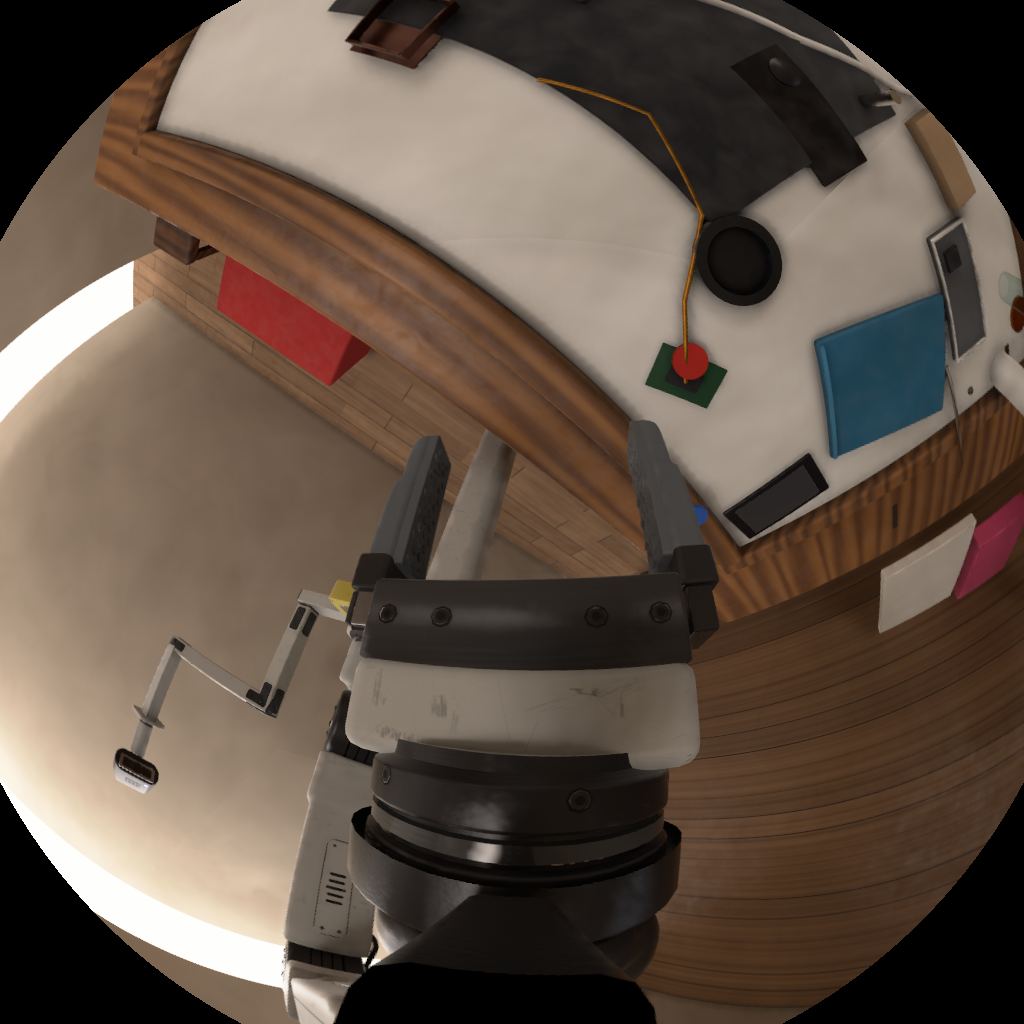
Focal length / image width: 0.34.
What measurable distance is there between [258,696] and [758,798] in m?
1.542

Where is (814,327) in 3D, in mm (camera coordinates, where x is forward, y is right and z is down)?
(258, 355, -216)

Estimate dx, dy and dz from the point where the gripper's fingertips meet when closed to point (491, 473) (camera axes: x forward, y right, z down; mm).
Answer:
(646, -54, -60)

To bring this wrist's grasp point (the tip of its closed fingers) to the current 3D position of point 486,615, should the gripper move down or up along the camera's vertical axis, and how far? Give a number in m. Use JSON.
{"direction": "down", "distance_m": 0.047}

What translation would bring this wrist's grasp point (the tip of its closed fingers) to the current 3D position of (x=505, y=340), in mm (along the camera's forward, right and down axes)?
(226, -16, -163)

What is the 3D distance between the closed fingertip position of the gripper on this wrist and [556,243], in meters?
0.294

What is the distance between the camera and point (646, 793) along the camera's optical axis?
0.041 metres

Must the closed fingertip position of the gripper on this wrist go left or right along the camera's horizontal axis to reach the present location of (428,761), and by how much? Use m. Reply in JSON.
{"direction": "left", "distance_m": 0.022}

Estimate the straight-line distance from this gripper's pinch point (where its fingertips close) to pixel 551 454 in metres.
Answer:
0.385

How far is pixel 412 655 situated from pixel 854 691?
1.501 meters

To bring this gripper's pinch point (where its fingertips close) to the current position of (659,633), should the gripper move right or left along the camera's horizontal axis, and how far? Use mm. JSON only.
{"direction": "right", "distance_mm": 20}

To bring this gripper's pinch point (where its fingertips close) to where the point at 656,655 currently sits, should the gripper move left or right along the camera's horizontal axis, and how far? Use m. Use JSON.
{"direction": "right", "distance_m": 0.018}

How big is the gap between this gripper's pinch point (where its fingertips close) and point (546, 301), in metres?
0.290

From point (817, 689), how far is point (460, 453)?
1.789 metres

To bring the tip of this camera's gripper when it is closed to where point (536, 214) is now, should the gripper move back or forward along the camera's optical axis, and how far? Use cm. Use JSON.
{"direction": "forward", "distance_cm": 13.2}

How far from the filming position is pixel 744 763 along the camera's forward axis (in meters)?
0.875

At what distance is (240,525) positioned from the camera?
3.474ft

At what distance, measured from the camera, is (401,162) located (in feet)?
0.724

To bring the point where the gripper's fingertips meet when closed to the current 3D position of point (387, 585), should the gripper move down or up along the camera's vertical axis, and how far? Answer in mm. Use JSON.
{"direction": "down", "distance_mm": 43}

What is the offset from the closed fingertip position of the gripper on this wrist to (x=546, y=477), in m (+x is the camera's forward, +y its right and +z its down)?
(1.420, 0.145, -0.128)
